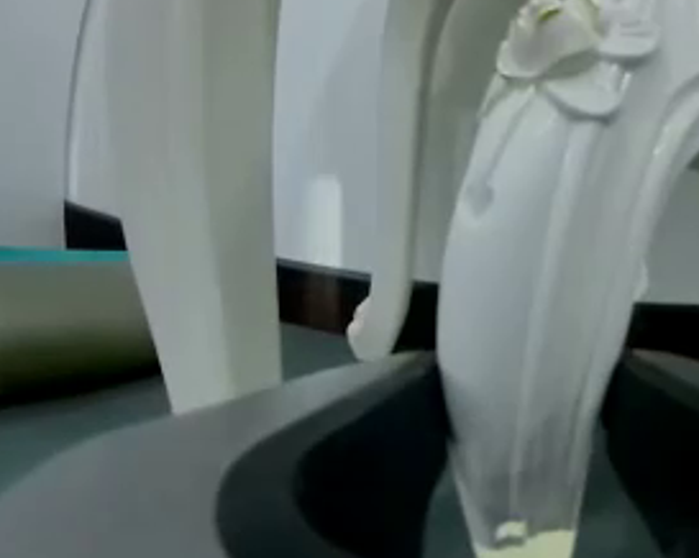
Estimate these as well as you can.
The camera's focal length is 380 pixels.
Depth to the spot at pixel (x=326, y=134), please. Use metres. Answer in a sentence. The estimated depth of the spot at pixel (x=326, y=134) from the camera is 0.557 m.
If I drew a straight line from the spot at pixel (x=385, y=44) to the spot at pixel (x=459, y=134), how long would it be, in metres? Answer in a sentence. Measured in 3D, the distance from the spot at pixel (x=385, y=44) to the spot at pixel (x=459, y=134) is 0.156 m.
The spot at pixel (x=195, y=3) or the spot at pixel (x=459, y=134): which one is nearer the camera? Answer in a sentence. When the spot at pixel (x=195, y=3) and the spot at pixel (x=459, y=134) are compared by distance to the camera, the closer is the spot at pixel (x=195, y=3).
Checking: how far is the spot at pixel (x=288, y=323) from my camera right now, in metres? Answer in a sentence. The range from the camera to the spot at pixel (x=288, y=323) is 0.677 m.
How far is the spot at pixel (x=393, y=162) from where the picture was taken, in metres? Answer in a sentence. The estimated depth of the spot at pixel (x=393, y=162) from the camera is 0.450 m.
